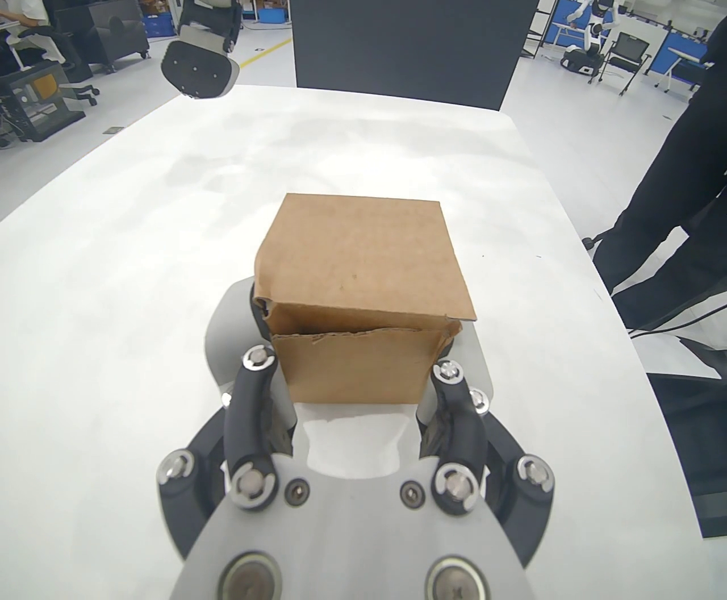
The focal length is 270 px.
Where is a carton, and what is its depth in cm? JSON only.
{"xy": [364, 267], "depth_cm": 10.7}
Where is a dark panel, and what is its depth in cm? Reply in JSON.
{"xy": [398, 51], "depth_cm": 83.4}
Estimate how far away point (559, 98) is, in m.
3.103
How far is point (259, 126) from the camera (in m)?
0.388
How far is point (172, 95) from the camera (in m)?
2.365
